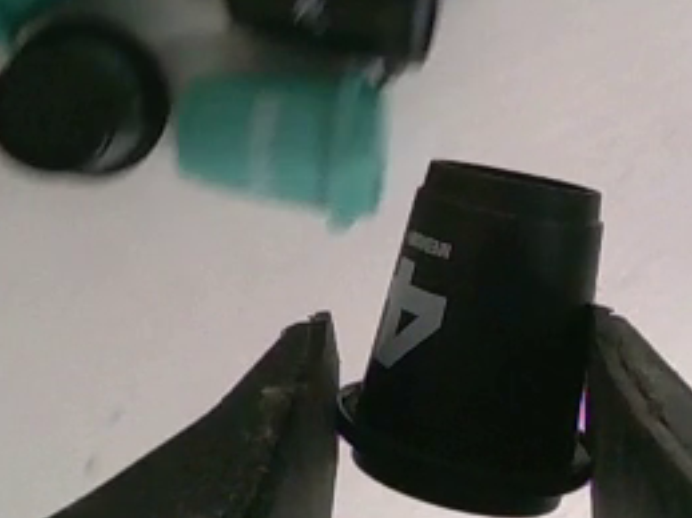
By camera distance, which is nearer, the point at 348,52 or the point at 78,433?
the point at 348,52

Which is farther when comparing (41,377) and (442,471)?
(41,377)

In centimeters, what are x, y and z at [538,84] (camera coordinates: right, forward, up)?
(4.6, 24.4, 4.2)

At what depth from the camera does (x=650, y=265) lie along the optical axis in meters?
0.253

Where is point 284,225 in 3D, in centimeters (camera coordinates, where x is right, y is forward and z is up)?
(-1.4, 25.0, 0.8)

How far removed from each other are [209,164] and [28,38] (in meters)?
0.052

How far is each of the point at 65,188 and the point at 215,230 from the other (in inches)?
1.42

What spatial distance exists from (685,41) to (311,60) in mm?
89

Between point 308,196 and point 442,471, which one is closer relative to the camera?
point 442,471

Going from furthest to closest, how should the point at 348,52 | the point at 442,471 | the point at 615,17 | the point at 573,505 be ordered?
1. the point at 573,505
2. the point at 615,17
3. the point at 348,52
4. the point at 442,471

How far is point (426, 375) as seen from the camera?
0.134 meters

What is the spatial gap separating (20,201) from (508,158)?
0.379ft

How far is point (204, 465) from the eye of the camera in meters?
0.101

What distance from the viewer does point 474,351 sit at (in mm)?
132

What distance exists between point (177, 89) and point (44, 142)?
4.5cm

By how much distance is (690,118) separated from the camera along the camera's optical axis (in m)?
0.246

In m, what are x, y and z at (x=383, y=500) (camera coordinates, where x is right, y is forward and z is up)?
(0.009, 0.263, -0.059)

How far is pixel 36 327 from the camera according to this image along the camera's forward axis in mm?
254

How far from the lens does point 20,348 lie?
255mm

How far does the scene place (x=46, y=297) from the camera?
252mm

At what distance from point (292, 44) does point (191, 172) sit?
0.116ft

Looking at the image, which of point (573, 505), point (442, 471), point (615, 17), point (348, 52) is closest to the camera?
point (442, 471)

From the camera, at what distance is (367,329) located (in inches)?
10.08
